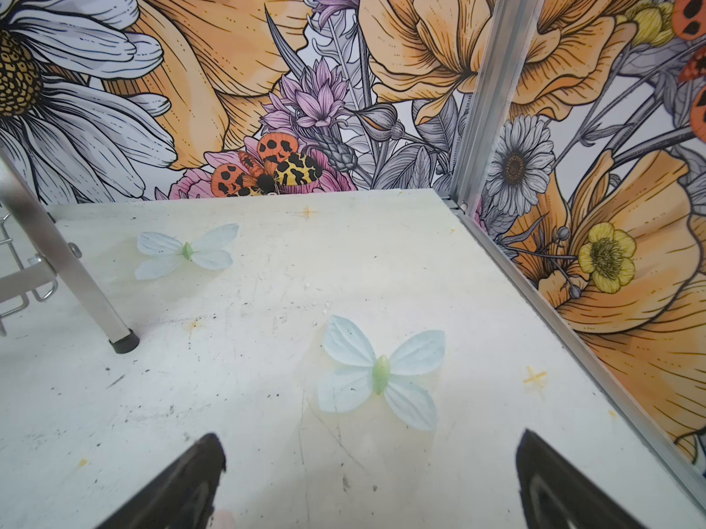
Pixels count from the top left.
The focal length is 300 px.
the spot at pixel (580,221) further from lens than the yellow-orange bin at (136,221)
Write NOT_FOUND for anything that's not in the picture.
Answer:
NOT_FOUND
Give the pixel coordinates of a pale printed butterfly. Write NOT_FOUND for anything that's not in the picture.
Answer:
(379,372)
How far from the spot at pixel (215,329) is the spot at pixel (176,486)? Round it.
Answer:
19 cm
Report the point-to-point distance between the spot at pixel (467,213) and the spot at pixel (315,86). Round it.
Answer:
29 cm
